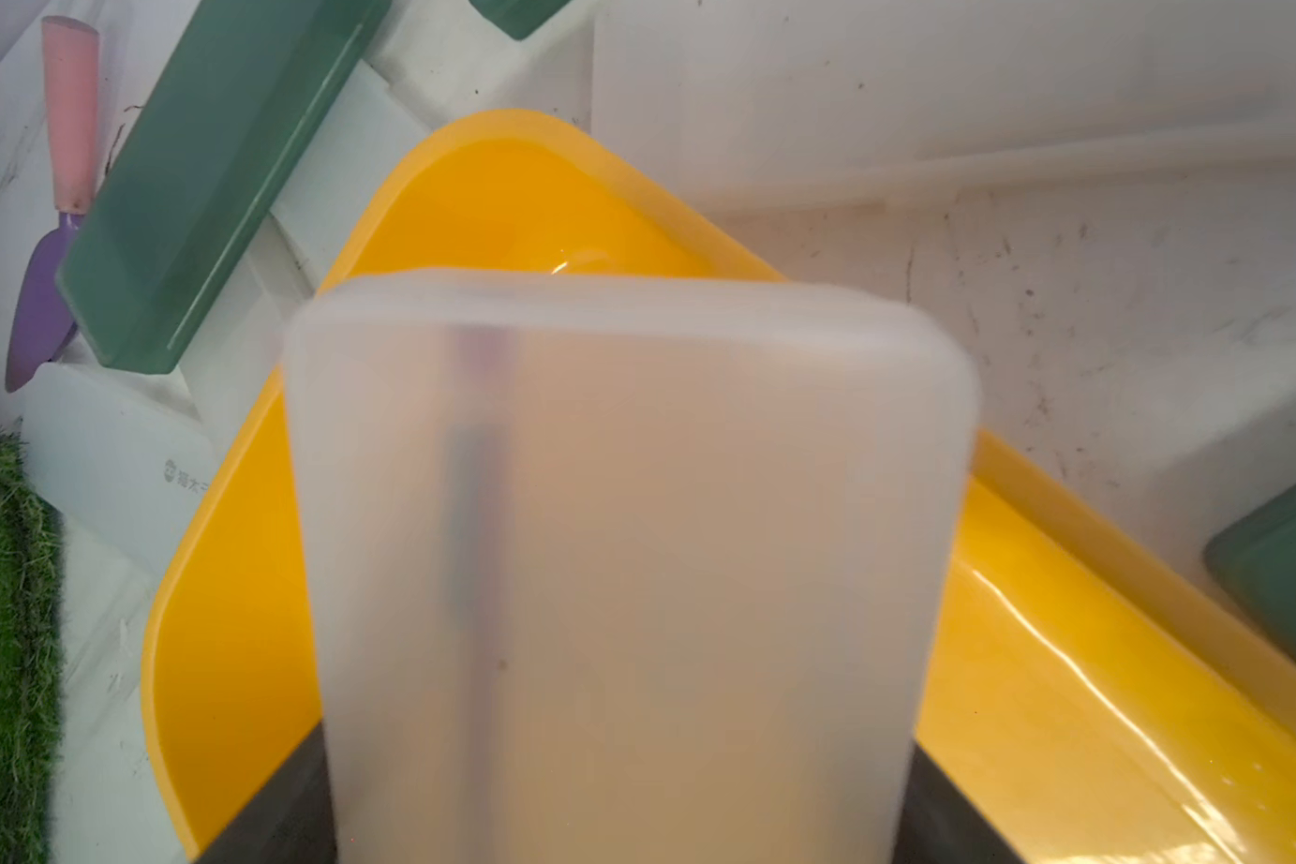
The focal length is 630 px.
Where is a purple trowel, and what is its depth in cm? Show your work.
Position in the image: (71, 39)
Edge pixels: (41, 363), (77, 21)
Size in the image = √((77 − 41)² + (363 − 21)²) = 344 px
Physical size ≈ 19.2 cm
Distance from the camera = focal length × physical size ÷ size in the image = 630 × 19.2 ÷ 344 = 35.2 cm
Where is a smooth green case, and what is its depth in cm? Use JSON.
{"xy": [290, 12], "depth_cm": 25.4}
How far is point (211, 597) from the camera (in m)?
0.231
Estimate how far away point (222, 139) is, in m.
0.265
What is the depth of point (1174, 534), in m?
0.156
